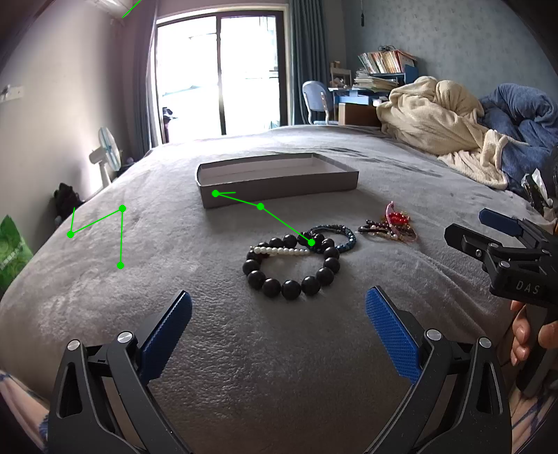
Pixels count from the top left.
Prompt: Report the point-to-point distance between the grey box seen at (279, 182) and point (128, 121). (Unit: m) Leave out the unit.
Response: 2.70

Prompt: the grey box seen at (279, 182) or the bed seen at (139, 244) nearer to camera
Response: bed

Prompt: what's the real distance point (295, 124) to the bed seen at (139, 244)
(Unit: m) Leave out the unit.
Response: 2.57

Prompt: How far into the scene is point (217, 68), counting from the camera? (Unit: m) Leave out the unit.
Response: 2.15

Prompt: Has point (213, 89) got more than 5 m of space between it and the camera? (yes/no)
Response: No

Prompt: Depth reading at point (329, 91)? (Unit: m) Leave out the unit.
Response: 1.36

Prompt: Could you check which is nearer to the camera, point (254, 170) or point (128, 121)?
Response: point (254, 170)

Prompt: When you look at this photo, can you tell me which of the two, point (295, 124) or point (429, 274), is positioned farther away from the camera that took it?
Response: point (295, 124)

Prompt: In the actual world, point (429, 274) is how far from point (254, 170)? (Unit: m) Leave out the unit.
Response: 0.44

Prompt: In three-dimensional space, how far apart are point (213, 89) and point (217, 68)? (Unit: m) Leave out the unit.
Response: 0.32

